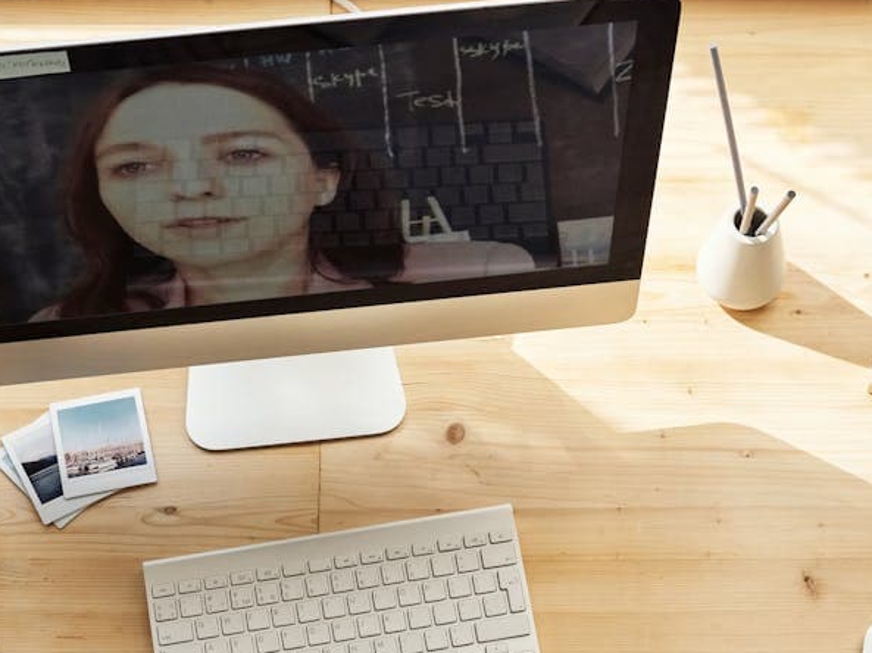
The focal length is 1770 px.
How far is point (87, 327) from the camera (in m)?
1.25
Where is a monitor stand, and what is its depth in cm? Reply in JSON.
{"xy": [294, 400], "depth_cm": 139.8}
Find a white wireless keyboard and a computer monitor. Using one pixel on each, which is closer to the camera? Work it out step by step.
White wireless keyboard: pixel (337, 615), depth ≈ 130.5 cm
Computer monitor: pixel (259, 200), depth ≈ 117.6 cm
Depths: 117.6 < 130.5
Answer: computer monitor
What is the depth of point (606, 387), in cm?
140.1
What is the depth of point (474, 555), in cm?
131.8
